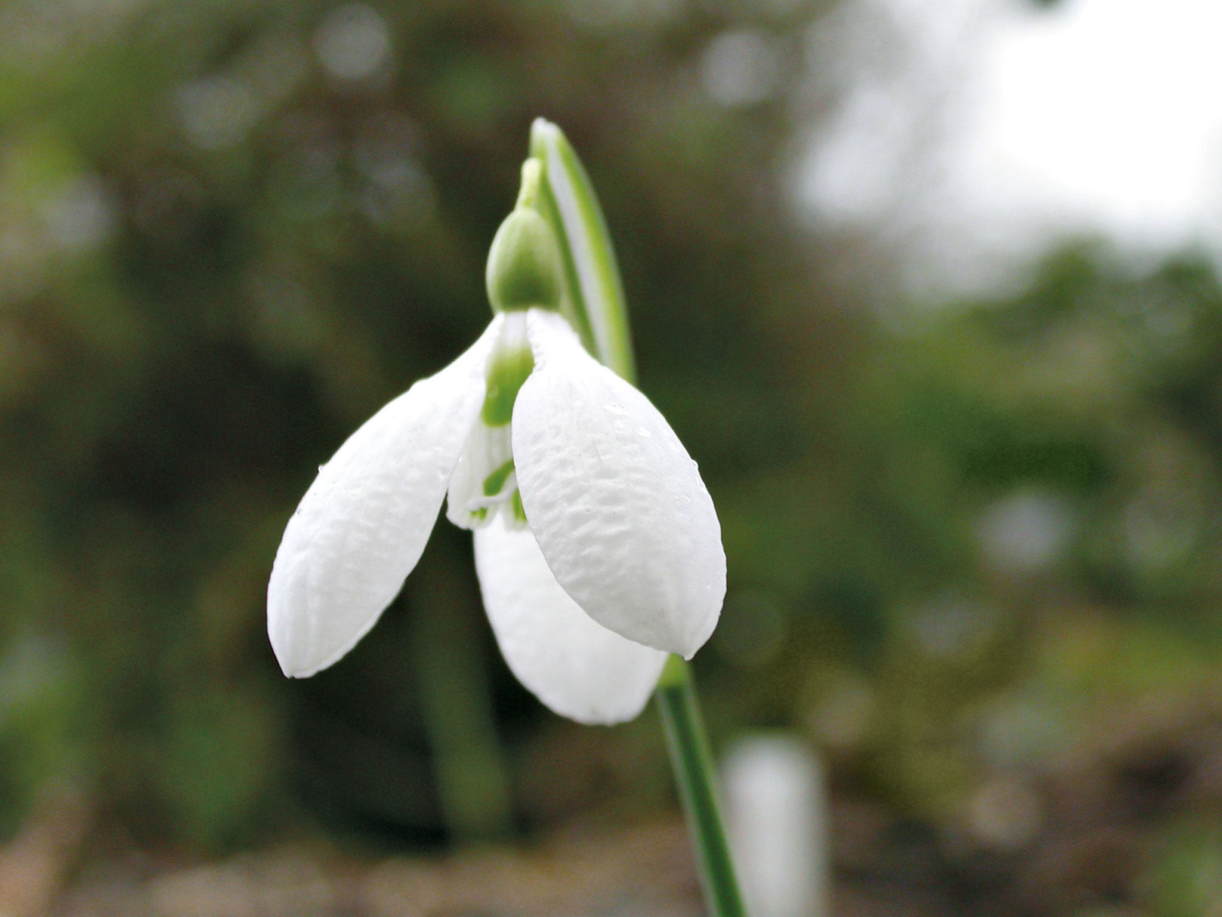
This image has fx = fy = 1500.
What width must the gripper clear to close on the snowdrop flower?
Answer: 2.8 cm.
How much distance separates the camera from the outer white petal near [370, 516]?
Answer: 8.3 cm.
Figure out the length of the inner petal with green marking near [493, 438].
Answer: 1.4 cm.
